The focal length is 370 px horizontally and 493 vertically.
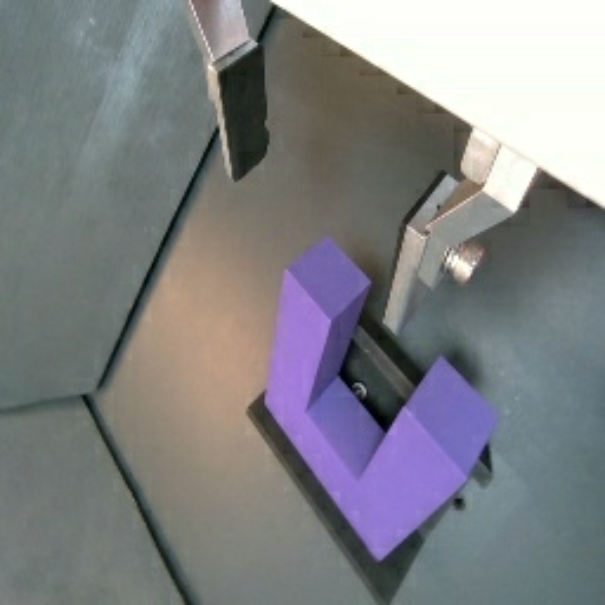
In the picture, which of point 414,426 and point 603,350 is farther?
point 603,350

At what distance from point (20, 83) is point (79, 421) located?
227mm

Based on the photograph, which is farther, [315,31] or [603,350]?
[315,31]

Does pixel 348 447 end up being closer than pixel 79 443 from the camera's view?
Yes

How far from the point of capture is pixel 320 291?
0.557 feet

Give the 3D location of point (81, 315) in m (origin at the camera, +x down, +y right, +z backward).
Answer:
(0.009, -0.195, -0.334)

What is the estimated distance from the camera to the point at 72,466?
338 millimetres

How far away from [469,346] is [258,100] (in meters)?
0.162

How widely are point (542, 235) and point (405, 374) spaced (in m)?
0.102

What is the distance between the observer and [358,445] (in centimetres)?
20.7

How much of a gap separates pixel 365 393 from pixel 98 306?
0.812 feet

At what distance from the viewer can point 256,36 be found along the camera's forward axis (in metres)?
0.291

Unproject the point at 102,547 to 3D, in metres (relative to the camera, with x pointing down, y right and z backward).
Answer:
(0.157, -0.165, -0.311)

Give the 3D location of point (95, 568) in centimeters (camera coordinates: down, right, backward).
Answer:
(16.6, -16.7, -30.4)

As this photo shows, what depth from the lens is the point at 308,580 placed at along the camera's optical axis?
0.262 m

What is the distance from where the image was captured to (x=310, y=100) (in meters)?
0.276

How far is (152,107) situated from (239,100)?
18.2cm

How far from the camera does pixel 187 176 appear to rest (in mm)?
312

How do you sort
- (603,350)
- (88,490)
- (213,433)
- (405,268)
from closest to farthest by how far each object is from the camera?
(405,268)
(603,350)
(213,433)
(88,490)

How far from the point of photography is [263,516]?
0.280 meters

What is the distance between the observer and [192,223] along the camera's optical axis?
0.321 m

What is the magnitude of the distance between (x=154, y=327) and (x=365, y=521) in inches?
8.88

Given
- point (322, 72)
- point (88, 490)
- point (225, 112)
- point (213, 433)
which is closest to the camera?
point (225, 112)
